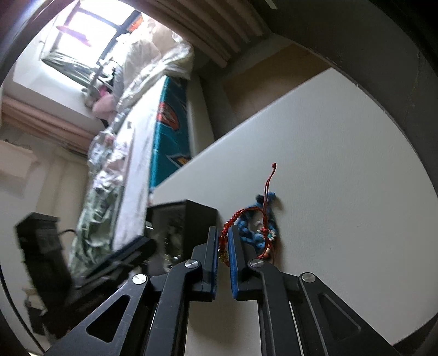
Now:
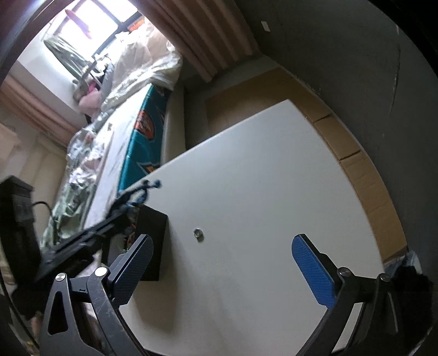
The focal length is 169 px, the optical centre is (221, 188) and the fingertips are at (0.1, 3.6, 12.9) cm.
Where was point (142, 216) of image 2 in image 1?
[189, 213]
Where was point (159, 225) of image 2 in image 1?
[208, 221]
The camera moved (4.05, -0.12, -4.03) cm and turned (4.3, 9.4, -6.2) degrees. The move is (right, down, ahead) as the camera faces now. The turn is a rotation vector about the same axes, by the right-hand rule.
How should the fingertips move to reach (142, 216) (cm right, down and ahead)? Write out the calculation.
In image 1: (189, 213)
Lens distortion: too large to triangulate
Depth by eye ≈ 22.5 cm
Right of the camera ≈ -11.4 cm
Down from the camera ≈ 4.1 cm
Offset = (right, down, depth) - fingertips = (-11.4, 4.1, 22.5) - (0.1, 3.6, 12.9) = (-11.5, 0.5, 9.6) cm
Would closing now pinch that exact spot? no
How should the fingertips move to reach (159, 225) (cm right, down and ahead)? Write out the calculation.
In image 1: (208, 221)
Lens distortion: too large to triangulate
Depth by eye ≈ 25.4 cm
Right of the camera ≈ -9.8 cm
Down from the camera ≈ 5.9 cm
Offset = (right, down, depth) - fingertips = (-9.8, 5.9, 25.4) - (0.1, 3.6, 12.9) = (-9.9, 2.3, 12.5) cm
Would closing now pinch that exact spot? no
